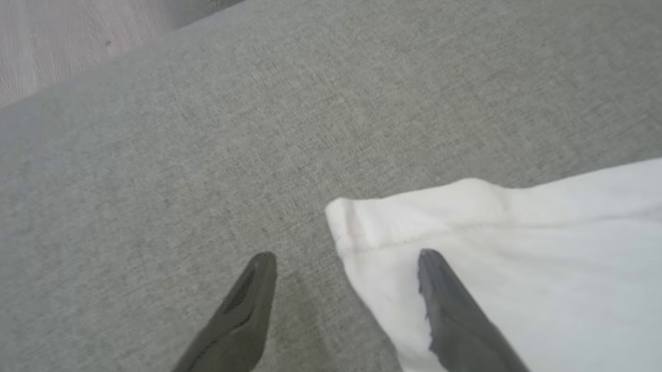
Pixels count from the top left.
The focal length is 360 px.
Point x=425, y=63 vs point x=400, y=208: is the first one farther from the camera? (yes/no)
yes

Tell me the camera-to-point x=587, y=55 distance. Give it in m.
~0.134 m

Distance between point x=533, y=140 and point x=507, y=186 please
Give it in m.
~0.020 m

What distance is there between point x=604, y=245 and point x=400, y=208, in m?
~0.061 m

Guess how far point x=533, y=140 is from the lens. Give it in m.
~0.120 m

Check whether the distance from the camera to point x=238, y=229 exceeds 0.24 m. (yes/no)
no

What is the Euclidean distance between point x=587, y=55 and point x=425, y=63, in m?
~0.060 m

